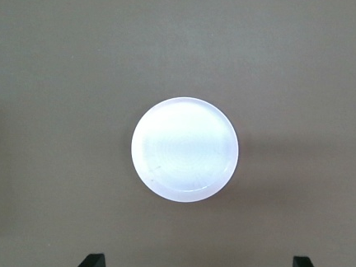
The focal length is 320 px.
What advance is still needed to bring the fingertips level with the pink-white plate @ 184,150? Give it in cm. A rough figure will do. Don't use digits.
Forty centimetres.
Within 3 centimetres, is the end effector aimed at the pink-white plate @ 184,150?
No.
